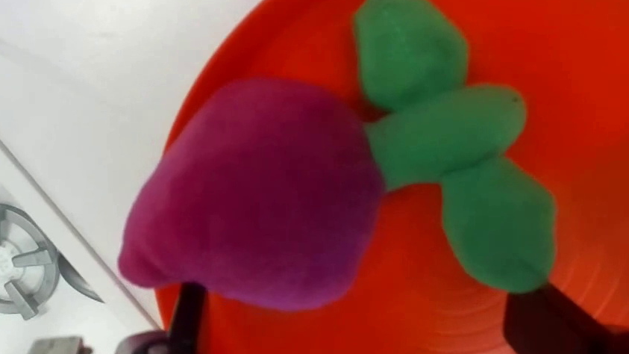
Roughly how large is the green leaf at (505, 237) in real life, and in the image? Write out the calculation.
True size ~ 3.6 cm
Opposite edges: (481, 163), (524, 291)
Size in the image = sqrt((524 - 481)**2 + (291 - 163)**2) = 135 px
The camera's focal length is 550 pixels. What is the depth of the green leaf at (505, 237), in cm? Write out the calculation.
Distance = focal length * true size / size in the image = 550 * 3.6 / 135 = 14.7 cm
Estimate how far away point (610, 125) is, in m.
0.153
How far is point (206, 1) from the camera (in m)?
0.163
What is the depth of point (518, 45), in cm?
15.0
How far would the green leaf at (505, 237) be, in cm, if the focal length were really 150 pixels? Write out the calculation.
Distance = focal length * true size / size in the image = 150 * 3.6 / 135 = 4.0 cm
